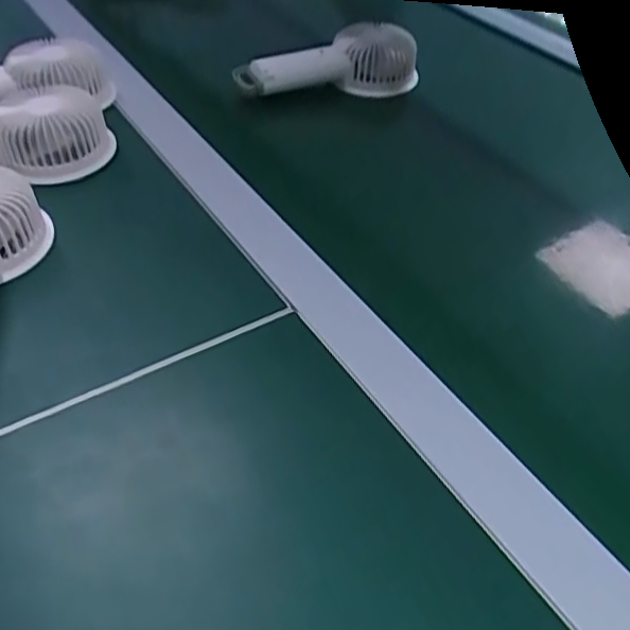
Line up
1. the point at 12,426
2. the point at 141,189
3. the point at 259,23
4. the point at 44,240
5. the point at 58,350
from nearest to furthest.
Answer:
the point at 12,426, the point at 58,350, the point at 44,240, the point at 141,189, the point at 259,23

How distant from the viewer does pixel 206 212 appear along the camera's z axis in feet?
1.854

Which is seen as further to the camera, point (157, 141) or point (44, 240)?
point (157, 141)

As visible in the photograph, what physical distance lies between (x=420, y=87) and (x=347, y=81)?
0.075 meters

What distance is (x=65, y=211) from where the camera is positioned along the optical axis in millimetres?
482

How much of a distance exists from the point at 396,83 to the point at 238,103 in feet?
0.499

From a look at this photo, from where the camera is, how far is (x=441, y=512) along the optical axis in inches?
21.56

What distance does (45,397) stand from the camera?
13.44 inches

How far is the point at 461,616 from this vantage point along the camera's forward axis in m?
0.556

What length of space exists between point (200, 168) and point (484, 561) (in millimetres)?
418

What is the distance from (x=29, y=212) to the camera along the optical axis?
41.2 centimetres

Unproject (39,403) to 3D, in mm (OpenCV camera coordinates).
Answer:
(-147, 47, 339)

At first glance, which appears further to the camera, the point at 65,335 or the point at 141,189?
the point at 141,189

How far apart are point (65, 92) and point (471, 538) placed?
0.507 metres

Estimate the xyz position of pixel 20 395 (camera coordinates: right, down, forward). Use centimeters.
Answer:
(-16.0, 4.3, 34.4)

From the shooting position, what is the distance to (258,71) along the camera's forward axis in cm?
55.4

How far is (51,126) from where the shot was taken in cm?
42.9

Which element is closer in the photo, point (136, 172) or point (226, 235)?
point (136, 172)

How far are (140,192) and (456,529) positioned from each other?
0.394 m

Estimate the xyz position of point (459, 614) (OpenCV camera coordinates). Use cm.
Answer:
(12.7, 26.2, 55.6)

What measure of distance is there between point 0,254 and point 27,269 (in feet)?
0.062

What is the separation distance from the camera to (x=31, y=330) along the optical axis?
0.386m

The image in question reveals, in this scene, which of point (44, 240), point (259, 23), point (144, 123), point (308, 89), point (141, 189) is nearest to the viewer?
point (44, 240)
